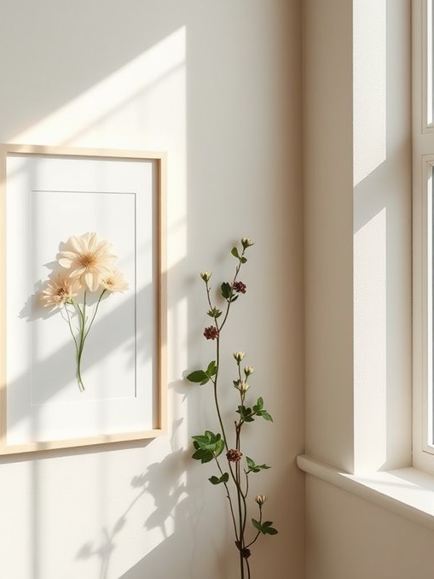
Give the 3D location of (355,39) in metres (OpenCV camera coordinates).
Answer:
(0.32, -0.58, 1.80)

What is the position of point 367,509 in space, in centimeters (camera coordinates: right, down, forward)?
(35, 50, 178)

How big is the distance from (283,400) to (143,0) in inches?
40.5

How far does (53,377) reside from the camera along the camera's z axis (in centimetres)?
170

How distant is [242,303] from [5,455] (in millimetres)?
665

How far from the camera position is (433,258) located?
1837mm

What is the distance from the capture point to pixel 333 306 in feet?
6.21

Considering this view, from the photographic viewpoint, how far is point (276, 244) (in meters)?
1.97

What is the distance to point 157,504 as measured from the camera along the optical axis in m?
1.83

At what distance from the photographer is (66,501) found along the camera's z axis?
5.70 ft

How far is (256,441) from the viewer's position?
195 centimetres

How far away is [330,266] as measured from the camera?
190 centimetres

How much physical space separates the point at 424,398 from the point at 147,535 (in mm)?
734

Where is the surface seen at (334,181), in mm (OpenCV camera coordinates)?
(285, -261, 1878)

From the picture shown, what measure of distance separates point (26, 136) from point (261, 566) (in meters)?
1.20

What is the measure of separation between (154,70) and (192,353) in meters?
0.67

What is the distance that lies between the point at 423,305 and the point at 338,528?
0.58 meters

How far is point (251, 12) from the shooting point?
1917mm
